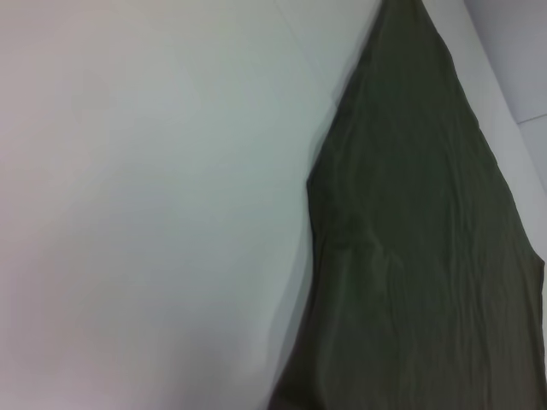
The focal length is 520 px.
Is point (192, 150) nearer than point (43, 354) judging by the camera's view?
No

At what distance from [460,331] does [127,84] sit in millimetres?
356

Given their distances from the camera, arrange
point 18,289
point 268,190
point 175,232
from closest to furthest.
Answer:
point 18,289, point 175,232, point 268,190

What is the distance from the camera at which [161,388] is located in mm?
186

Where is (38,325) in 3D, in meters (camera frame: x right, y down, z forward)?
(-0.068, 0.035, 0.156)

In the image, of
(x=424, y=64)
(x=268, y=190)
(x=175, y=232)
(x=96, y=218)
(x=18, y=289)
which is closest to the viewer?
(x=18, y=289)

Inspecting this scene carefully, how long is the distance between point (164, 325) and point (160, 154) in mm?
69

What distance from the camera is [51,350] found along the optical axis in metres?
0.157

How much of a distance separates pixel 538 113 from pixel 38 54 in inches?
36.52

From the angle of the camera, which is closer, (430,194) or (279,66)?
(279,66)

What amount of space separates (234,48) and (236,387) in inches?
6.69

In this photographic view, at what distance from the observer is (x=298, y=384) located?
24.4cm

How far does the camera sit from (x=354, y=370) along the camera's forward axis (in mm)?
284

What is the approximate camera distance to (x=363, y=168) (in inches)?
14.30

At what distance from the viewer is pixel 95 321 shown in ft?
0.561

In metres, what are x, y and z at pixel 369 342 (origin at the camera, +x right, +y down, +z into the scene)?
(0.059, 0.079, 0.304)

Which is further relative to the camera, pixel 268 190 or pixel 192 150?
pixel 268 190

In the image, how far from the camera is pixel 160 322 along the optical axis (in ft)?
0.632

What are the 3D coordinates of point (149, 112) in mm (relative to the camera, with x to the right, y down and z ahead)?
(-48, -39, 214)

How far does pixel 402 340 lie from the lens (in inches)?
13.60

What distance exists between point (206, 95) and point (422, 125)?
0.310 metres

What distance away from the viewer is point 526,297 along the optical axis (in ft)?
2.220

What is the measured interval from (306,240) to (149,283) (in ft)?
0.384
